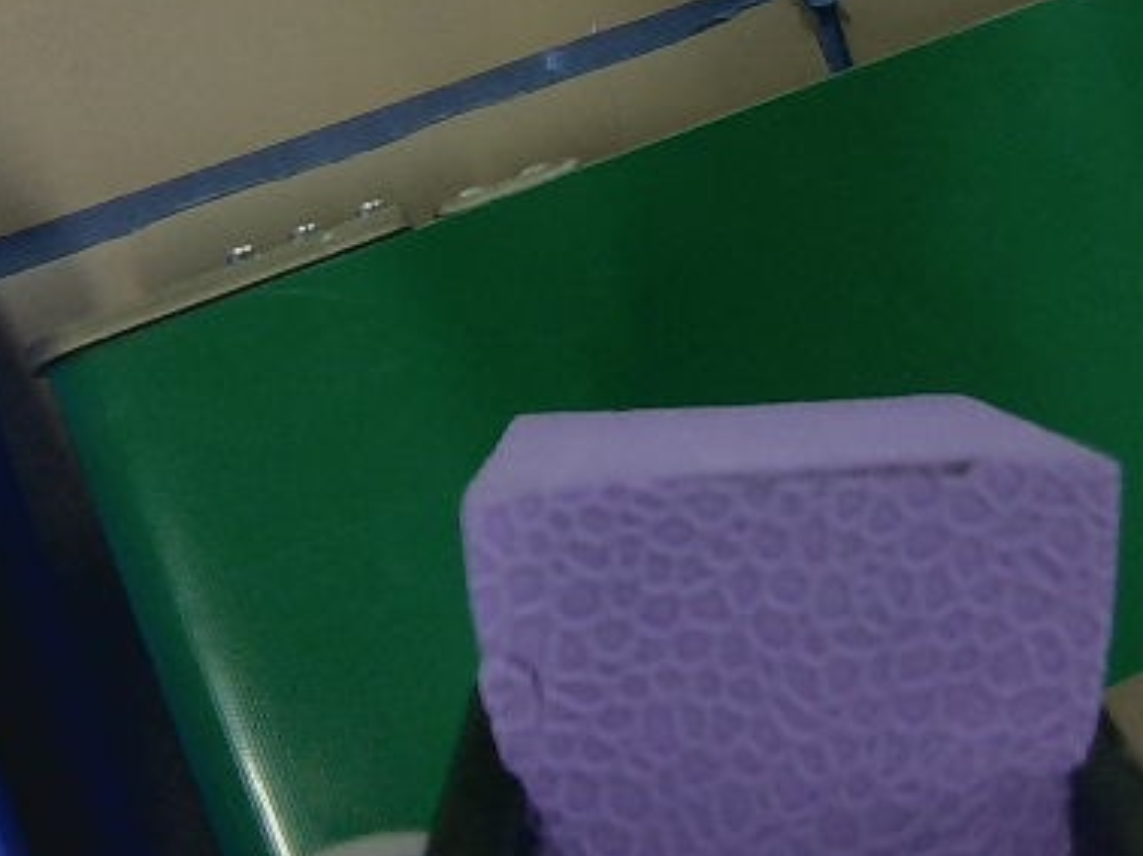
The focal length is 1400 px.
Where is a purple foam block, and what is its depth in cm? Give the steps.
Pixel: (790, 682)
Endpoints: (482, 686), (1102, 686)
Apparent size = 1102 - 482 = 620 px
Physical size: about 5.9 cm
Distance from the camera = focal length * physical size / apparent size = 1400 * 5.9 / 620 = 13.3 cm
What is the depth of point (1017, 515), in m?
0.13
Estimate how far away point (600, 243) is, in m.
0.30
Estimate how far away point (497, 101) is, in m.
0.38
